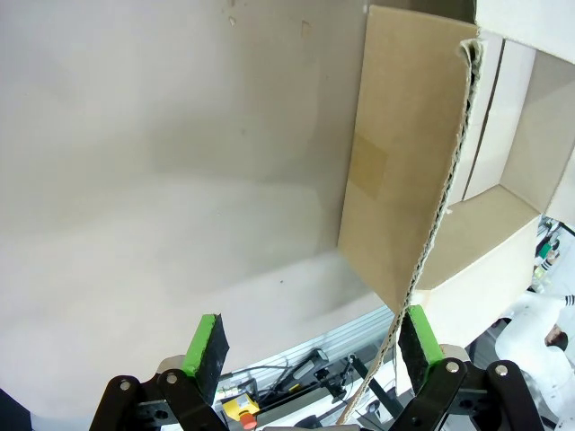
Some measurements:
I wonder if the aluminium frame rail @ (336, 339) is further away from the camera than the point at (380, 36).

yes

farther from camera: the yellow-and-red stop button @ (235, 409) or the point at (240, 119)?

the yellow-and-red stop button @ (235, 409)

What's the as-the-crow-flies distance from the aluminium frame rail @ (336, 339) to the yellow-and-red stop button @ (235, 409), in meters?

0.327 m

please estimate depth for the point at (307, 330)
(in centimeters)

44.5 cm

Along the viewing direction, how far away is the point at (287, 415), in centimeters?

78.2 cm

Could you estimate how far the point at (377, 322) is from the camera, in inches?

35.7 in

